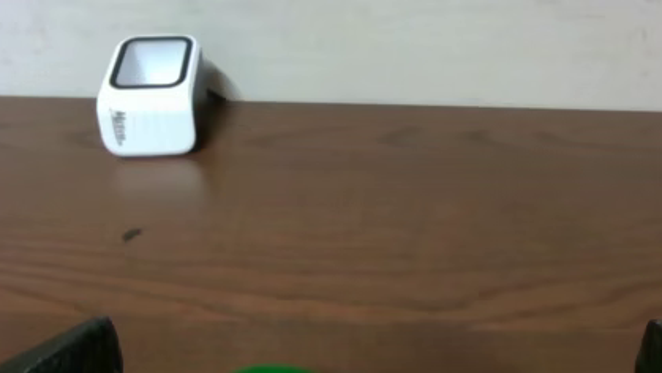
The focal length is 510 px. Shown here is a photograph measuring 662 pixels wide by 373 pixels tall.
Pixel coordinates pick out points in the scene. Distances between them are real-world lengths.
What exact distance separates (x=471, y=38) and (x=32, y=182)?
1.519 ft

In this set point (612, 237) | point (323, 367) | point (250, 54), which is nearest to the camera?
point (323, 367)

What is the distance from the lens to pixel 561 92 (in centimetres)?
58.1

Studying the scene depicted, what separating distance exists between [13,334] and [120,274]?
7.0 centimetres

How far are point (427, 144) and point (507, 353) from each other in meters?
0.270

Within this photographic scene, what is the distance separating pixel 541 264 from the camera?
1.185 ft

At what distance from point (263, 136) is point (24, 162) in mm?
228

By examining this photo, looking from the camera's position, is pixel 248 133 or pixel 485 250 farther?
pixel 248 133

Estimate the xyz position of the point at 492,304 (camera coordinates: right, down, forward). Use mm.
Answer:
(107, 78, 332)

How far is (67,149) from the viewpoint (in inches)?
21.16

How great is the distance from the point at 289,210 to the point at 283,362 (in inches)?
6.11

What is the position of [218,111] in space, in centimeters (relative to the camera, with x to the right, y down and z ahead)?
(-12.9, -8.8, 61.1)

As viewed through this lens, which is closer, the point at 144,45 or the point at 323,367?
the point at 323,367

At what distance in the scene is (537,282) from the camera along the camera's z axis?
0.347 meters

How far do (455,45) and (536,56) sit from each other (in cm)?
9.3

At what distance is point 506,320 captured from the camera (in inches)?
12.56

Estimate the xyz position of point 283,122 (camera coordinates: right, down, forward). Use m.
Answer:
(-0.051, -0.072, 0.581)

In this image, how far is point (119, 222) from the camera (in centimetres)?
42.7

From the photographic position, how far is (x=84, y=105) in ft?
2.074

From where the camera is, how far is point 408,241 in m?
0.391

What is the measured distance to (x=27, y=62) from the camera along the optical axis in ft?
2.096

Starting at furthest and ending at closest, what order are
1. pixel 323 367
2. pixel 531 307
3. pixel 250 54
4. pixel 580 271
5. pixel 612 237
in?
pixel 250 54 → pixel 612 237 → pixel 580 271 → pixel 531 307 → pixel 323 367

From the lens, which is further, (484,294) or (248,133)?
(248,133)
